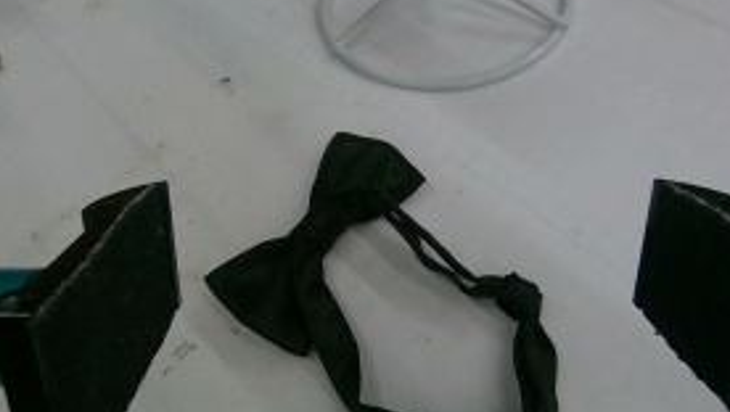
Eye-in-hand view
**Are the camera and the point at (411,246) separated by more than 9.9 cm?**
yes

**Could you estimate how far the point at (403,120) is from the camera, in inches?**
10.8 in

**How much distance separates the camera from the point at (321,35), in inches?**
12.3 in

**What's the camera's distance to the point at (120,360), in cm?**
7.9 cm

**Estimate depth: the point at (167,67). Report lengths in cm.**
31.3 cm

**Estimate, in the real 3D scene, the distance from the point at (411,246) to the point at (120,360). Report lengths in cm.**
15.3 cm

